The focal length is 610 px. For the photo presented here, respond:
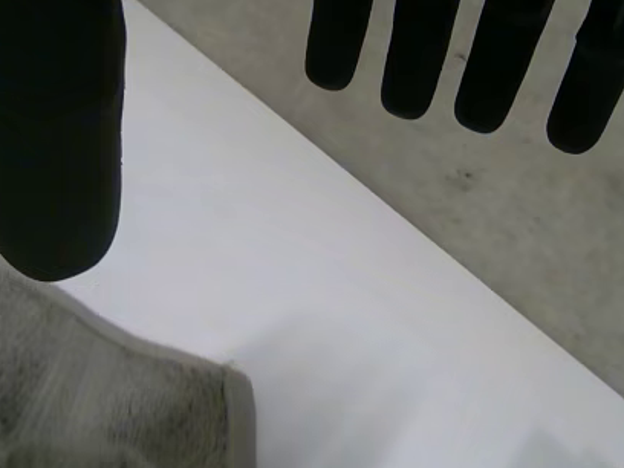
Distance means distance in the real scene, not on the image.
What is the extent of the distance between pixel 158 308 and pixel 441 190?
14.70 inches

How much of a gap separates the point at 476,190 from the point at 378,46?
18.1 cm

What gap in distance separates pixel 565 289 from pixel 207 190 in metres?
0.365

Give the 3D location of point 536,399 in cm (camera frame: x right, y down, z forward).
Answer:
(17.5, 13.0, 46.2)

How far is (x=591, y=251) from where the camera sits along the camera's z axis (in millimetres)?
570

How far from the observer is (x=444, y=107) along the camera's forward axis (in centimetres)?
60.8

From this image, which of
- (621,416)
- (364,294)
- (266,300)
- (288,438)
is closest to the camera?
(288,438)

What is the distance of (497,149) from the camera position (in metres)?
0.590

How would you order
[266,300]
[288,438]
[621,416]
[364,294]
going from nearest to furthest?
[288,438] < [266,300] < [364,294] < [621,416]

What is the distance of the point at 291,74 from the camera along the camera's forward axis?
676 millimetres

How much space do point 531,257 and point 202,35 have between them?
450 millimetres

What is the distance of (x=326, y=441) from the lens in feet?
1.021

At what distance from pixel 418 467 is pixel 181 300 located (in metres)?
0.161

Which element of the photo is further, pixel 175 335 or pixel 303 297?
pixel 303 297

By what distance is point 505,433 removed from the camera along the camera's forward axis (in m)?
0.397

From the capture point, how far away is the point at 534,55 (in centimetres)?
55.6

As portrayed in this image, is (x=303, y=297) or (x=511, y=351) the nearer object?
(x=303, y=297)

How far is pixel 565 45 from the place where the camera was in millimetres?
543

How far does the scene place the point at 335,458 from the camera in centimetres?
30.4

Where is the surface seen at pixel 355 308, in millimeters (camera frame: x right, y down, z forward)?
(31, 53, 429)

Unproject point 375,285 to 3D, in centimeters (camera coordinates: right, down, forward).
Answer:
(5.0, 4.0, 47.3)

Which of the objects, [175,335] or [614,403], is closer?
[175,335]

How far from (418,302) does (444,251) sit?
15.1 cm
